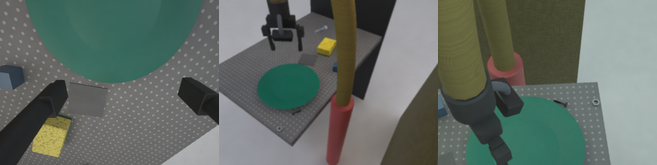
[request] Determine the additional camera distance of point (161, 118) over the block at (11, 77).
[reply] 7.8 cm
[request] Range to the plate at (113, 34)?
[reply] 19.8 cm
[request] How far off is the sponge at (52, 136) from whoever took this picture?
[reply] 25.9 cm
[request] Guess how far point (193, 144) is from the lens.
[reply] 126.7 cm
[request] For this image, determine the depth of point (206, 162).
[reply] 141.0 cm
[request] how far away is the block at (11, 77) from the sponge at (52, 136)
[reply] 14.7 cm
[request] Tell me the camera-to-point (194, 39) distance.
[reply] 20.4 cm
